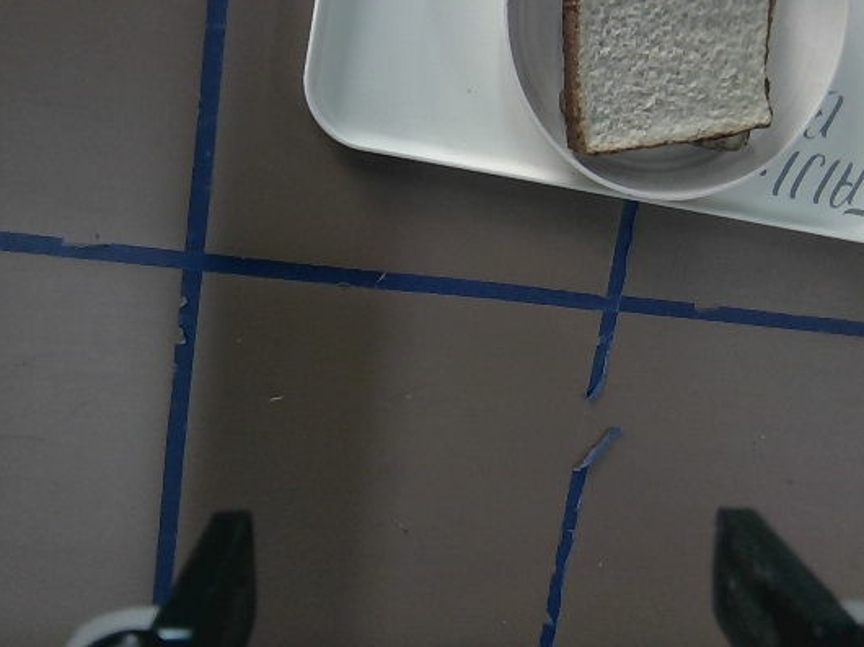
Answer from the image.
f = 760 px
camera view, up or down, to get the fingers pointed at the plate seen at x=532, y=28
Up
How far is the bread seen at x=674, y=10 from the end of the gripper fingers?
31.4 cm
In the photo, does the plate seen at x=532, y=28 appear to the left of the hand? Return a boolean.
False
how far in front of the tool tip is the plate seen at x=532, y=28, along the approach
26.6 cm
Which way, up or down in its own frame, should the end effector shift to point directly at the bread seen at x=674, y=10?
Up
